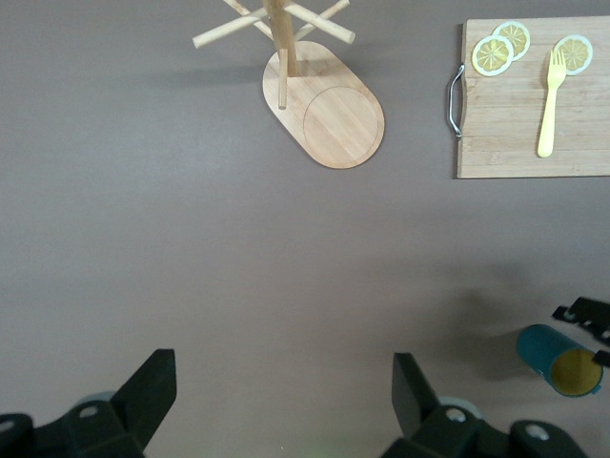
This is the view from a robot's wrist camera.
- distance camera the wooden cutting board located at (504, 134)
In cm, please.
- 58.1 centimeters, roughly.
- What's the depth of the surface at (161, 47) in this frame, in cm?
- The surface at (161, 47) sits about 58.1 centimeters away.
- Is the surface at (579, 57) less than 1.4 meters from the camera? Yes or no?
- Yes.
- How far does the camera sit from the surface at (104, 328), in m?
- Close to 0.654 meters.
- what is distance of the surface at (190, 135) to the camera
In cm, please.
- Maybe 60.2 centimeters.
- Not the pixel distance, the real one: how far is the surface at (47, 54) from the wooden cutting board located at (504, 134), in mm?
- About 739 millimeters, straight-line.
